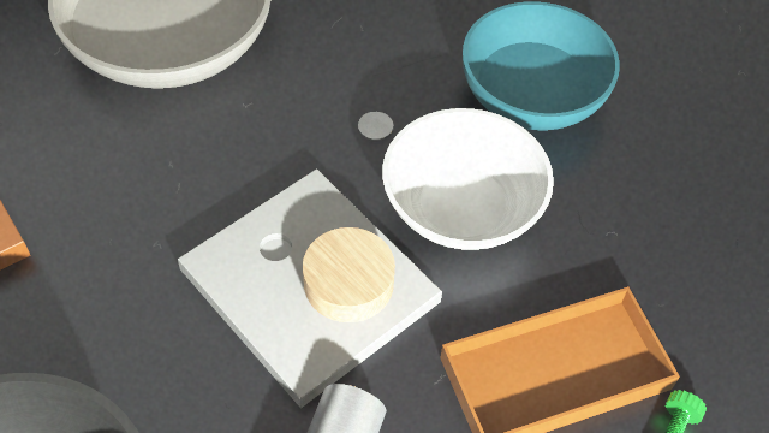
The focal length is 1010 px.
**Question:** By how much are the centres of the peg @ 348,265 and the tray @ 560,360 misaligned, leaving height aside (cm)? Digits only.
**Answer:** 12.1

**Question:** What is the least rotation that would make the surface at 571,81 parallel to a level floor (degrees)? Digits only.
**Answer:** 0

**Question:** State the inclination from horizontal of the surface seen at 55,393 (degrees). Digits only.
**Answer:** 86

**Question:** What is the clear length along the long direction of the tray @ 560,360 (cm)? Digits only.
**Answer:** 10.6

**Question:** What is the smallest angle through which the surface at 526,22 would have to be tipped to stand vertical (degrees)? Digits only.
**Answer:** 22

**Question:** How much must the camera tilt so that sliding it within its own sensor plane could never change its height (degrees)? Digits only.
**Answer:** 35

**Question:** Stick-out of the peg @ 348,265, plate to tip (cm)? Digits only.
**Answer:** 1.8

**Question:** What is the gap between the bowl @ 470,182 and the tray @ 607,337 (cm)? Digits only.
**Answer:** 4.4

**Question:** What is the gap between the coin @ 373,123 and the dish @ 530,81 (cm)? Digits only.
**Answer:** 5.2

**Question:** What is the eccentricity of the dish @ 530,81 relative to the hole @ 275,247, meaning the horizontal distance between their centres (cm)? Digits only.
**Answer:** 20.6

